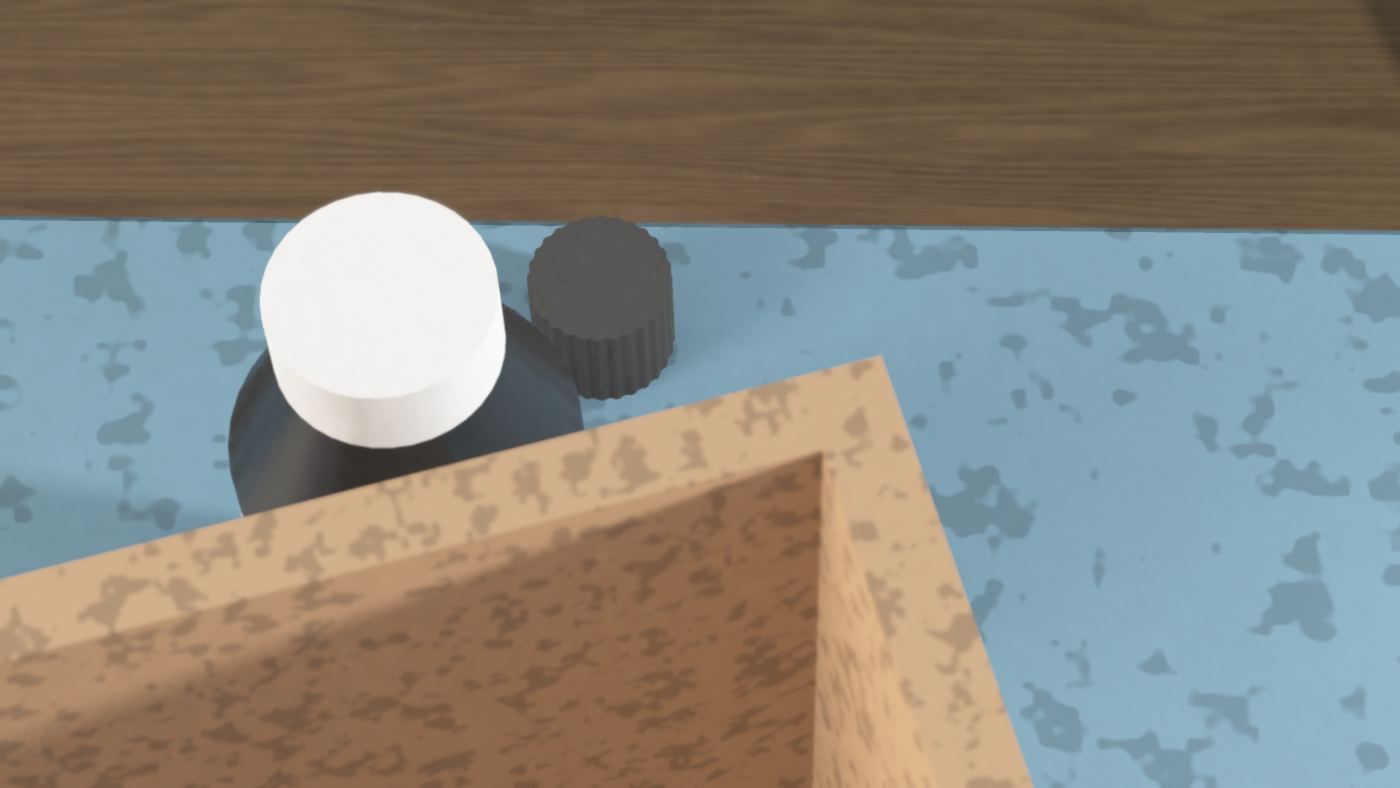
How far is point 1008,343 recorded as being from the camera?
58.5 cm

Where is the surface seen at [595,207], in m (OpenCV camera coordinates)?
(-0.039, -0.070, 1.331)

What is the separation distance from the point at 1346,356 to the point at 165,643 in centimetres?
30.5

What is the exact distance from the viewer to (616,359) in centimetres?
56.9

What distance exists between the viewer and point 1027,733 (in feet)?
1.808

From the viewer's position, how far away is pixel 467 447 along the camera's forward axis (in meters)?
0.456

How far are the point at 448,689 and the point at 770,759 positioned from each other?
5.1 cm

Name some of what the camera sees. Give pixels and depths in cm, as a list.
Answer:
- cap (604, 304): 56.6 cm

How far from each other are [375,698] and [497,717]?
0.016 meters

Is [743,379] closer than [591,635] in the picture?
No

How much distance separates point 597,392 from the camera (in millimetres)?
579

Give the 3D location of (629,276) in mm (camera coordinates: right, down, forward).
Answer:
(-11, -19, 569)

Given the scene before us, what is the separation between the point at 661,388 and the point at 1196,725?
0.103 metres

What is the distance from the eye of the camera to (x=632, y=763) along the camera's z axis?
14.73 inches

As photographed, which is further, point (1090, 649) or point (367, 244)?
point (1090, 649)

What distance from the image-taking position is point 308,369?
440 millimetres

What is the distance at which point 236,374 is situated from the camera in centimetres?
58.4

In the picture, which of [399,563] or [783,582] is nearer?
[399,563]
